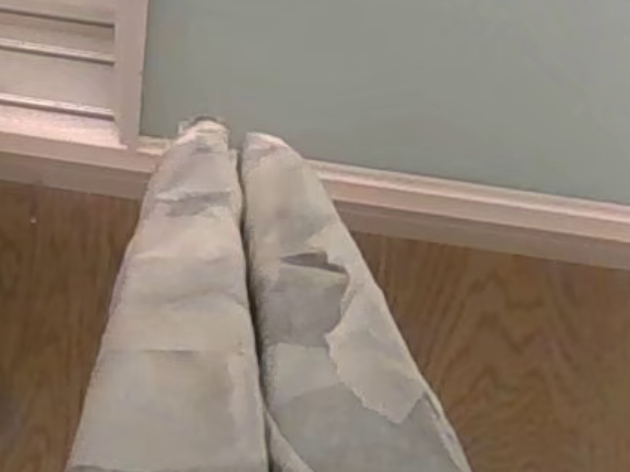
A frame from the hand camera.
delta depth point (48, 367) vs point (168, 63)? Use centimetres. Something like 13.5 cm.
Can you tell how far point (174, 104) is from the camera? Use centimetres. It's 57.2 cm away.
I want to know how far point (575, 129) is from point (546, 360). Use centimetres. 22.3 cm or so.
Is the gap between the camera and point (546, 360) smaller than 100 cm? Yes
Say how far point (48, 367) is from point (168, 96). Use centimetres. approx 22.3 cm
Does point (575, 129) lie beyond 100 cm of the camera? No
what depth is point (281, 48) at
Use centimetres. Approximately 50.7 cm.
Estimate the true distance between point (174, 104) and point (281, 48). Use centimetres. It's about 9.5 cm.
